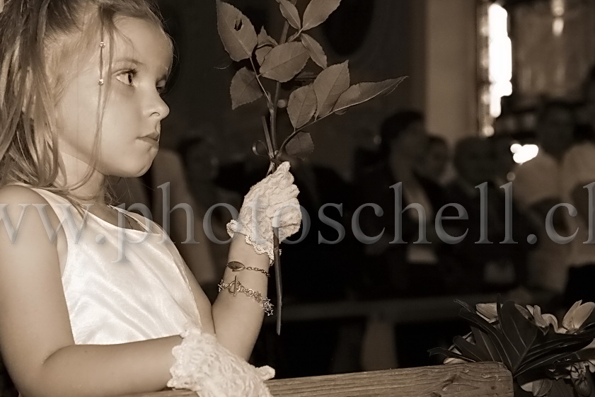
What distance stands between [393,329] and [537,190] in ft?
3.37

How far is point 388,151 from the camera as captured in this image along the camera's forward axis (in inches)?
177

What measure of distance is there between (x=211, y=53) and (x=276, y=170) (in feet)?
9.08

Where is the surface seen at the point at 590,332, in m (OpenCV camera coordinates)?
(0.45, 0.21, 1.26)

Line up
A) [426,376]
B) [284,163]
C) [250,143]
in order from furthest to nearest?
[250,143] > [284,163] > [426,376]

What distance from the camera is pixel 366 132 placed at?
14.7 ft

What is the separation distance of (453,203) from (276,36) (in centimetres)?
130

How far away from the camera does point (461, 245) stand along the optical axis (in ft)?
14.4

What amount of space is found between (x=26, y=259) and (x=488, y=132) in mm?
3754

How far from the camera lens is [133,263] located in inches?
48.2

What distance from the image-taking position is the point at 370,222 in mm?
4286

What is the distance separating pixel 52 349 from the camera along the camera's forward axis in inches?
39.4

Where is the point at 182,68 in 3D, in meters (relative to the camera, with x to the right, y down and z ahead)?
(-0.57, -0.64, 3.97)

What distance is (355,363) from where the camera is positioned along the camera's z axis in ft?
12.8

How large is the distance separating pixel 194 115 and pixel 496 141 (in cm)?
165

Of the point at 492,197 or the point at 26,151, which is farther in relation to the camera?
the point at 492,197

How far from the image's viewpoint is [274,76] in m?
1.19

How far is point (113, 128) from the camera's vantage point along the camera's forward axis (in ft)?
3.86

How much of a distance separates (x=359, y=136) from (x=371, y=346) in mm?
1167

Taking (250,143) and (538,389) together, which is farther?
(250,143)

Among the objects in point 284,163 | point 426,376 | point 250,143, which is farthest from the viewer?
point 250,143

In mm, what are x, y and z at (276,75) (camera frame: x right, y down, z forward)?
(-31, -181, 1184)

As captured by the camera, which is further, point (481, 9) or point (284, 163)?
point (481, 9)
